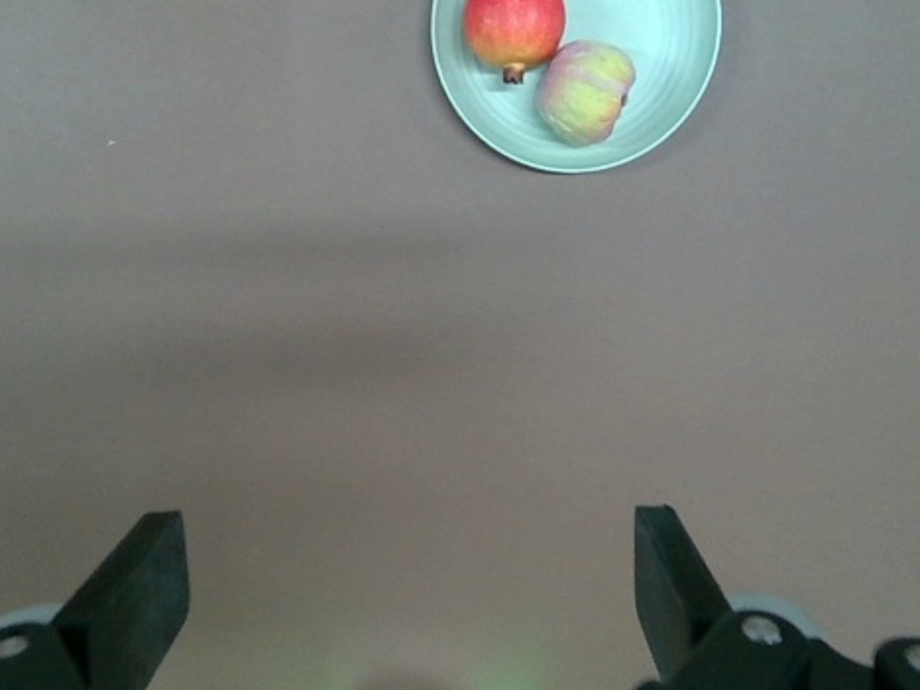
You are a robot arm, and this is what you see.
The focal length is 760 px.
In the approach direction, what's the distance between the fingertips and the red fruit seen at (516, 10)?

Approx. 15.9 inches.

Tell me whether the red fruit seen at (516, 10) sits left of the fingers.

No.

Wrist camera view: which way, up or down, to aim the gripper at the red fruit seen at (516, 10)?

Up.

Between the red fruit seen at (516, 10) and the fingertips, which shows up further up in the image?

The red fruit seen at (516, 10).

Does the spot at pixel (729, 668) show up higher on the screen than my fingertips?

No.

